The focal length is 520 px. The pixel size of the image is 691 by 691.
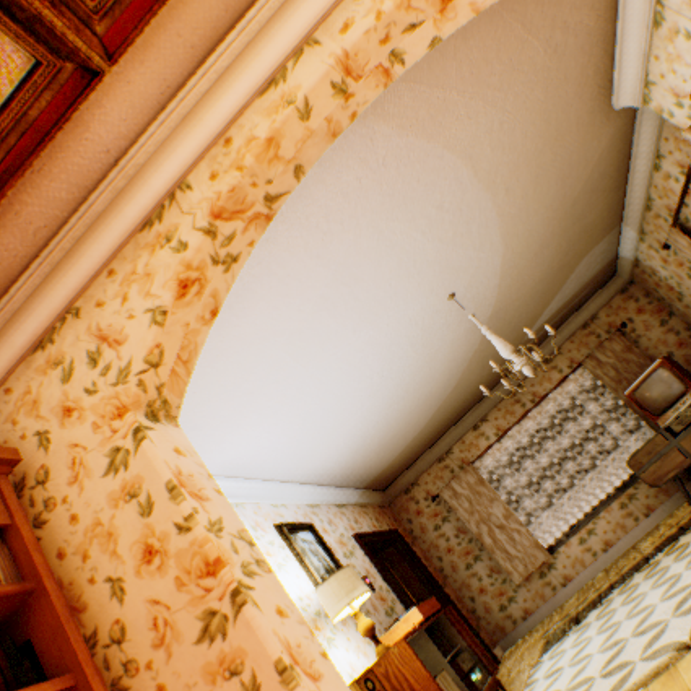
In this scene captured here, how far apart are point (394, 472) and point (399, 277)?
4.76 m

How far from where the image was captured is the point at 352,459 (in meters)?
6.86

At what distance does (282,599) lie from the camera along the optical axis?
1.98 metres

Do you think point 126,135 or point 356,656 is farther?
point 356,656

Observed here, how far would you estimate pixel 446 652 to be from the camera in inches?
184

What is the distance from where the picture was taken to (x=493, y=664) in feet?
15.8

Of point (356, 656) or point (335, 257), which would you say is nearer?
point (335, 257)

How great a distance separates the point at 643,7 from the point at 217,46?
3.09 m

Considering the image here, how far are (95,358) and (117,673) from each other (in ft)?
4.36

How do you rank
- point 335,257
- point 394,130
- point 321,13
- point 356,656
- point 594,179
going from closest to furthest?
point 321,13, point 394,130, point 335,257, point 356,656, point 594,179

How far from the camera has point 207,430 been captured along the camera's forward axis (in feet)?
14.4

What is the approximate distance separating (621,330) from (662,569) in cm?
482

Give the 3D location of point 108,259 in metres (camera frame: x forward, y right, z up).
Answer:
(2.58, -1.07, 0.37)

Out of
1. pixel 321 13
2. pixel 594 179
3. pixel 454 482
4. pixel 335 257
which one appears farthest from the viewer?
pixel 454 482

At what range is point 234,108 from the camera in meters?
2.47

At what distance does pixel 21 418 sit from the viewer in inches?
101

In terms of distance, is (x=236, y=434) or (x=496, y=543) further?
(x=496, y=543)

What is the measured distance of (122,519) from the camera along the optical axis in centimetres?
216

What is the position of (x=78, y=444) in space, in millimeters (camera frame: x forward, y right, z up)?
(2373, -1160, -452)

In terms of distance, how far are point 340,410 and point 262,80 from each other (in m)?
3.70

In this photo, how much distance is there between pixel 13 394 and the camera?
2641 mm

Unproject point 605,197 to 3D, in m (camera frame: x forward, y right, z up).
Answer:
(5.98, 3.00, 1.67)

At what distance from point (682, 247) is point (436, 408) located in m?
3.69
